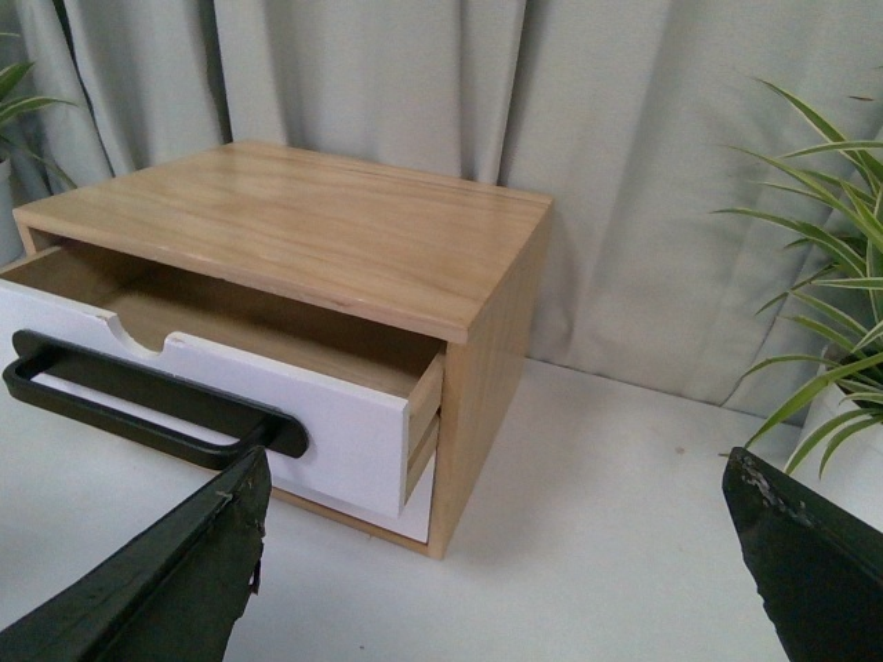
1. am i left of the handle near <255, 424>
No
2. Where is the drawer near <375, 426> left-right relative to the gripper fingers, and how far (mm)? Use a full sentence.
Lining my fingers up with the drawer near <375, 426> takes a sideways move of 41mm to the left.
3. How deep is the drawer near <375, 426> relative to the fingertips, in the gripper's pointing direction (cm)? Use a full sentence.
To be level with the drawer near <375, 426>, the gripper must still advance 13.7cm.
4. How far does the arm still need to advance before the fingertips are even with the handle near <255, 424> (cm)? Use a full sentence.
For the fingertips to be even with the handle near <255, 424>, the arm must advance 15.4cm.
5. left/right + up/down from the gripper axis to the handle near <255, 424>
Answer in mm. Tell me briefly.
Move 108mm to the left and 117mm down.
